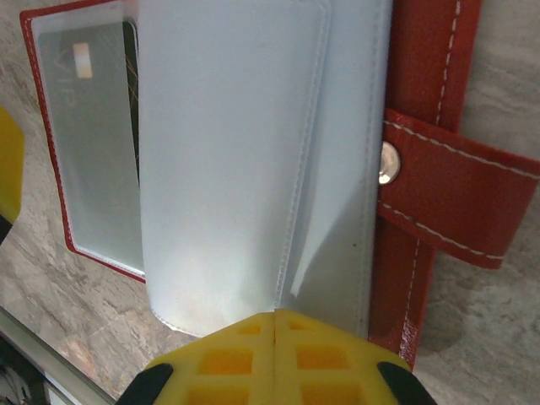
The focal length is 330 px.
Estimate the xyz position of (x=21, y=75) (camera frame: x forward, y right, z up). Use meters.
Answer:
(0.154, -0.118, 0.060)

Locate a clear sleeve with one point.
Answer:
(228,152)

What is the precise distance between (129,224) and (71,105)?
0.163ft

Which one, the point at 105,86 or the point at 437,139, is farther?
the point at 105,86

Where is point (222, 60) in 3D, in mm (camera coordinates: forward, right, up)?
(77, -11, 34)

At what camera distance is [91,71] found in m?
0.111

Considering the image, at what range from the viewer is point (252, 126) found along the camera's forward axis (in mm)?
79

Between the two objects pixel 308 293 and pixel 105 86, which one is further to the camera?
pixel 105 86

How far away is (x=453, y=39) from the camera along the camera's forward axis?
6.3 centimetres

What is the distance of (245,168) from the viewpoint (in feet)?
0.271

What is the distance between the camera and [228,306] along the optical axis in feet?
0.318

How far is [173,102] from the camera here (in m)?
0.085

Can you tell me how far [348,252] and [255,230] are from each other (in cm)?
2.4

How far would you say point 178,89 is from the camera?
8.4 centimetres

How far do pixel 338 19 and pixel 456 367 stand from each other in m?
0.089

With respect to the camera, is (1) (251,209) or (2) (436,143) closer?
(2) (436,143)

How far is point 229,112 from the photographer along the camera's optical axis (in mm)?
80

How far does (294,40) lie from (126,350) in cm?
17.4
